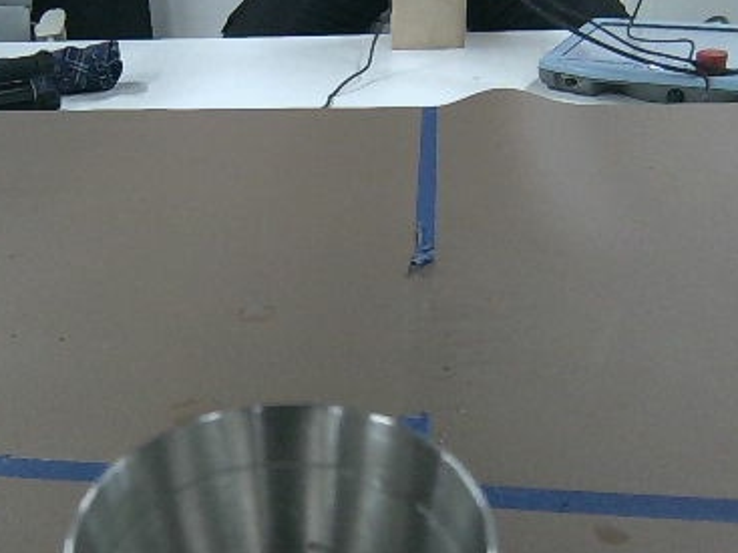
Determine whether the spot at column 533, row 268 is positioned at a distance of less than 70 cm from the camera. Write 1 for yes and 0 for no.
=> 1
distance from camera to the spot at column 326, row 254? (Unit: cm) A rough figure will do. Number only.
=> 44
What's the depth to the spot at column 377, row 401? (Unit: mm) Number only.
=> 333
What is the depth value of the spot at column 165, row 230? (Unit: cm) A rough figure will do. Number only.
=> 47
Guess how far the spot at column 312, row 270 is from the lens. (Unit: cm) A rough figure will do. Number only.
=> 43
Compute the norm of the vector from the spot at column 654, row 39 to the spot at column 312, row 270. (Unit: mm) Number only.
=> 788
